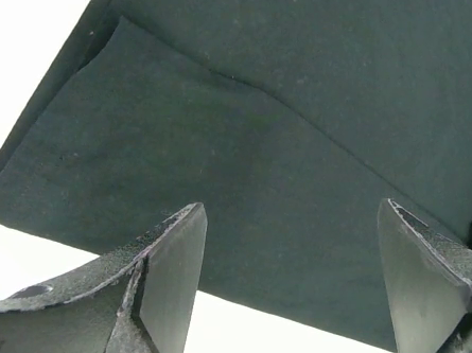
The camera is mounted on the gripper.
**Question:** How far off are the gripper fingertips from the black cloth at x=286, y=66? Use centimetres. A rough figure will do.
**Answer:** Approximately 18 cm.

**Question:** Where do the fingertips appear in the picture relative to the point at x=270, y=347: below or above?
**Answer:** Above.

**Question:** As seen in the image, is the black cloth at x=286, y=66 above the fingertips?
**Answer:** Yes.

